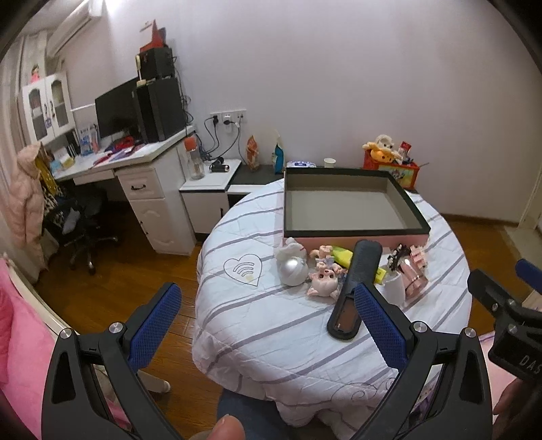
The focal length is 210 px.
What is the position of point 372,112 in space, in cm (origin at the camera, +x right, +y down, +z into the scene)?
(67.4, -70.1, 106.9)

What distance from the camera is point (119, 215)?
5.848 feet

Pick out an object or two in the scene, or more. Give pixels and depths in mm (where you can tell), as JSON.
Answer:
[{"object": "white desk", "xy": [142, 158], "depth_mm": 884}, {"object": "black remote", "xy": [356, 288]}, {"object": "pink pig figurine", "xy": [324, 283], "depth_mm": 283}, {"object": "silver ball toy", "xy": [293, 269], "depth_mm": 297}, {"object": "office chair", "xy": [81, 230]}]

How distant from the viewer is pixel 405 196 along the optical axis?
15.52 inches

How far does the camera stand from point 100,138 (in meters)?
1.32

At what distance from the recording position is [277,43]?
88.7cm

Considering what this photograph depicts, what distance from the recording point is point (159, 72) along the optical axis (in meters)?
0.83

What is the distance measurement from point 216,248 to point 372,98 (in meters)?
1.28

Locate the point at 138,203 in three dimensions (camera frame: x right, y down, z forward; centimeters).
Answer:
(-76.1, -11.6, 106.9)

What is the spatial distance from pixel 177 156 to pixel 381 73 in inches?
53.58

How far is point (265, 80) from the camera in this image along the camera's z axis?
1.06 meters

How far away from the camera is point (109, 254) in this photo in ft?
4.50

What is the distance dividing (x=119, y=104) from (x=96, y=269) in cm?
129.1

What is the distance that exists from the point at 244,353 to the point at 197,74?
4.776 feet

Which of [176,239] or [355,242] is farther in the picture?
[176,239]

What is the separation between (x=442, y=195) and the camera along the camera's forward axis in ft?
4.27

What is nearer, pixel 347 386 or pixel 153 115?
pixel 347 386

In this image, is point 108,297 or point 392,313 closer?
point 392,313
